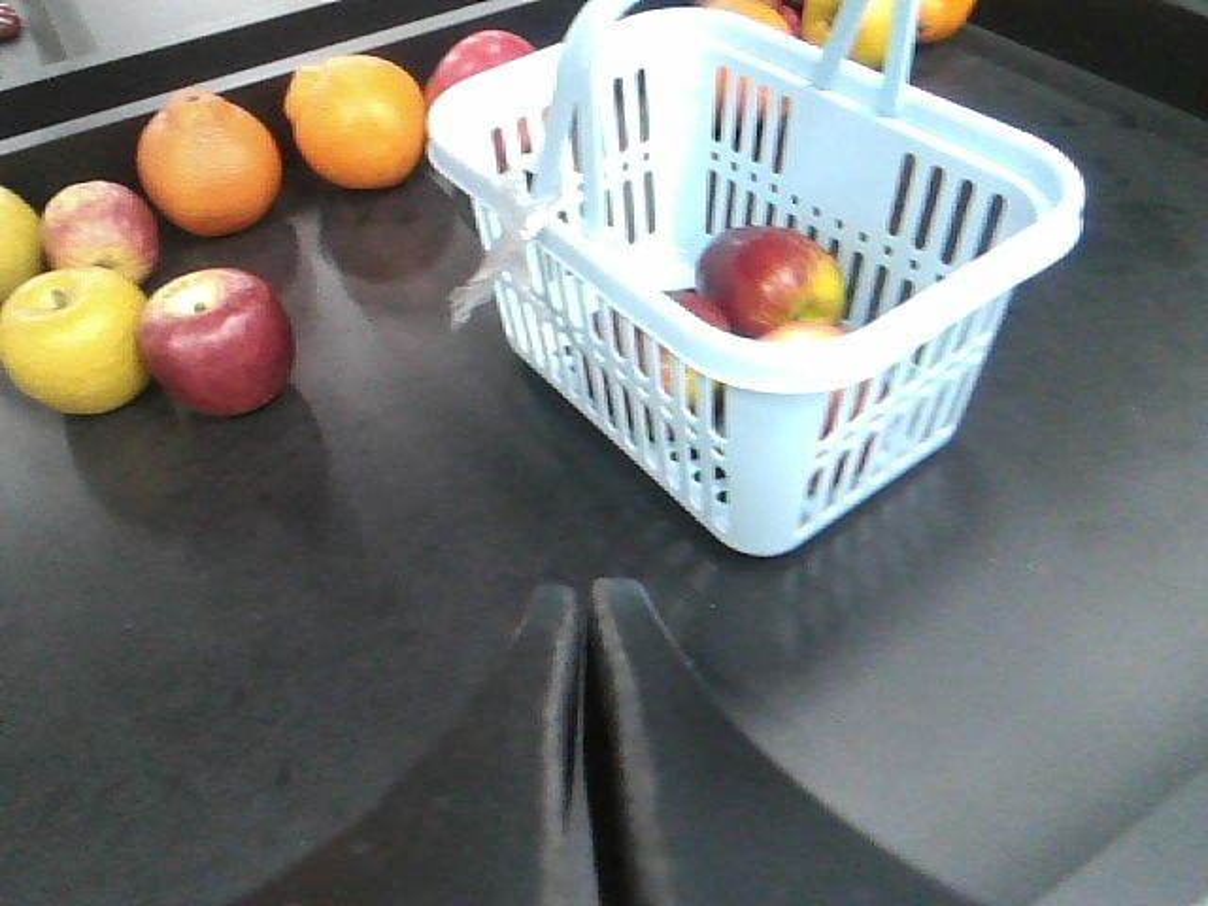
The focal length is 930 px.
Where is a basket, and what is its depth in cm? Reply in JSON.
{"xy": [655, 146], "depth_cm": 56.4}
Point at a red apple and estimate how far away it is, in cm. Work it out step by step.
Location: (769, 274)
Opposite edges: (699, 290), (836, 264)
Apparent size = √((836 − 699)² + (290 − 264)²) = 139 px
True size ≈ 7.3 cm
Distance from the camera = focal length × true size / apparent size = 930 × 7.3 / 139 = 48.8 cm
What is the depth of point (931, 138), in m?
0.437
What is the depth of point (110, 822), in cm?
37.6
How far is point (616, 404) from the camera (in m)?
0.452
